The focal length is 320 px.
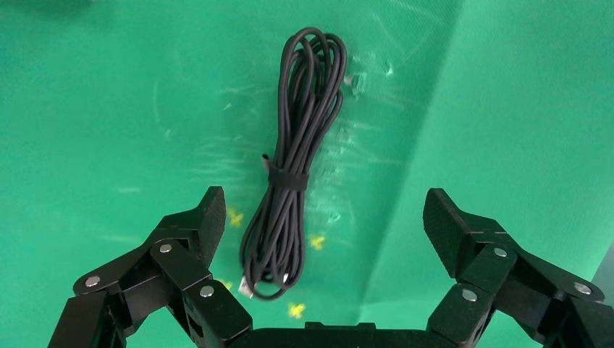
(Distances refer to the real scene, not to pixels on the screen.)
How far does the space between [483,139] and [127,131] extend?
24.9 cm

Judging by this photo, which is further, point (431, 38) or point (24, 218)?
point (24, 218)

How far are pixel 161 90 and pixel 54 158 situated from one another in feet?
0.338

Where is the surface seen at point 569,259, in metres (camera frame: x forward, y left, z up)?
(0.224, -0.188, -0.059)

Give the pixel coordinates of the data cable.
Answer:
(289, 178)

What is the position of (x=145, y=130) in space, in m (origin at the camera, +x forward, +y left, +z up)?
(0.226, 0.117, 0.034)

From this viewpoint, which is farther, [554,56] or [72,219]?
[72,219]

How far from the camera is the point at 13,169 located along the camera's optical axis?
0.241m

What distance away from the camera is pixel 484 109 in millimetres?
206

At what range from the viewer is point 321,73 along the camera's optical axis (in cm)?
19.7

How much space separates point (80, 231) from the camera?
249 mm

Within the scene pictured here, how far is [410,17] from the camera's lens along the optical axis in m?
0.197

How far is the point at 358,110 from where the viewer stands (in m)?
0.212

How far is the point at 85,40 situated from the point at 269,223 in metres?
0.179

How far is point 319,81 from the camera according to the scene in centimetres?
19.8

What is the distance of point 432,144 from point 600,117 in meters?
0.107

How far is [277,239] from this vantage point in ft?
0.712
